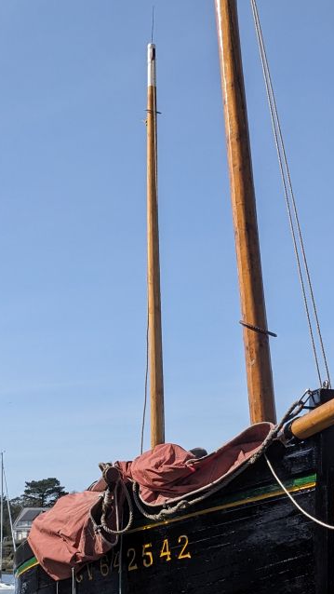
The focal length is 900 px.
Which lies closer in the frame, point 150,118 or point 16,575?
point 16,575

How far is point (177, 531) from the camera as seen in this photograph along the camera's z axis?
6540 millimetres

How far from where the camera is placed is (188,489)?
6.47 m

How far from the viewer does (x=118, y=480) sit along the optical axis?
701 centimetres

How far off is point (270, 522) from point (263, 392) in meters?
2.53

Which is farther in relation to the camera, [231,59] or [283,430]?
[231,59]

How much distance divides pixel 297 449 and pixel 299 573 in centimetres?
84

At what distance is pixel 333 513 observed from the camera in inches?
235

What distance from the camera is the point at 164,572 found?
6607 mm

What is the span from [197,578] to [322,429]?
1.49m

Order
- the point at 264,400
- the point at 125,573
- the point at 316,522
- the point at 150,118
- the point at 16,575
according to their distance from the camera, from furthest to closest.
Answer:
1. the point at 150,118
2. the point at 16,575
3. the point at 264,400
4. the point at 125,573
5. the point at 316,522

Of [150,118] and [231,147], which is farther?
[150,118]

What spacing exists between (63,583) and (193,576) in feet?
7.94

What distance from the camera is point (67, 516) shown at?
7835 millimetres

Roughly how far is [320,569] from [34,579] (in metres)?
4.69

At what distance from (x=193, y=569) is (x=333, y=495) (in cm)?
121

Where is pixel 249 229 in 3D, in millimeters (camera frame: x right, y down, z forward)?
(822, -657, 8959)

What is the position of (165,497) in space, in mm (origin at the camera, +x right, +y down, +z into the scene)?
(-14, 1495, 6578)

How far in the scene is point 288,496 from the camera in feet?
19.6

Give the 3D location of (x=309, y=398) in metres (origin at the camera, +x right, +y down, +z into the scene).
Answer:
(0.98, 0.70, 6.11)

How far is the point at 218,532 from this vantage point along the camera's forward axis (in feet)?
20.6

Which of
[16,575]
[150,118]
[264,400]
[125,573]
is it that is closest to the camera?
[125,573]

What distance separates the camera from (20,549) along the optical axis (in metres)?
11.0
